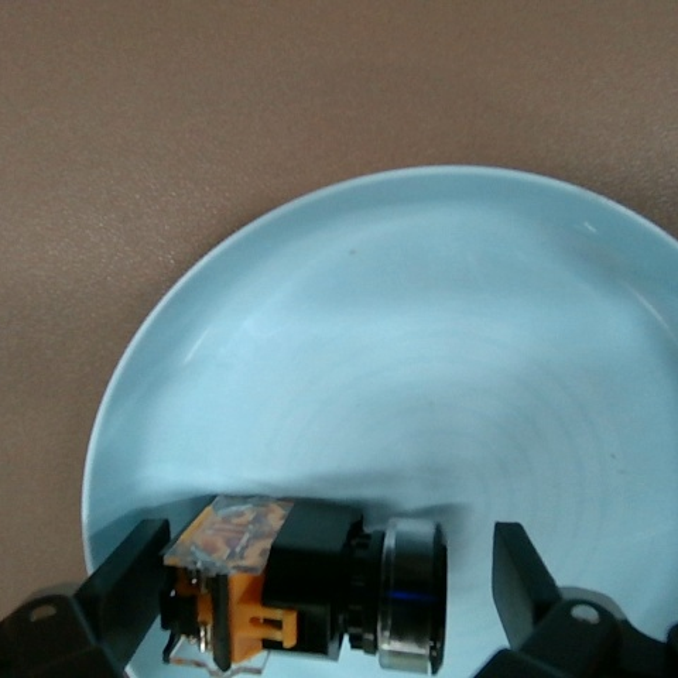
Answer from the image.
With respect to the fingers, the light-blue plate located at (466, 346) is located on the right.
